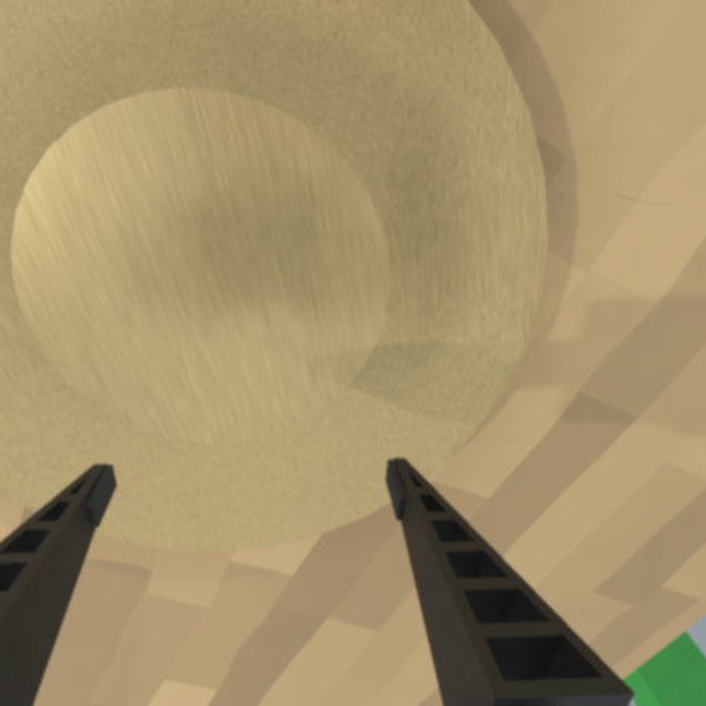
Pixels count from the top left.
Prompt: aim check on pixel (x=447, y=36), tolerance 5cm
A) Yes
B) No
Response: B

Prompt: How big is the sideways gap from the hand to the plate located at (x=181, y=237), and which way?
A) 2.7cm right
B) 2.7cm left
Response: B

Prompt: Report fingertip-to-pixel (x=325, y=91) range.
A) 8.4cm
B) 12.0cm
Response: B

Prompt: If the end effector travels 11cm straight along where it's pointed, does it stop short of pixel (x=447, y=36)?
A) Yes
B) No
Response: B

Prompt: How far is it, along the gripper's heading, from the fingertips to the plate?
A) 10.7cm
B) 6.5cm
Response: B

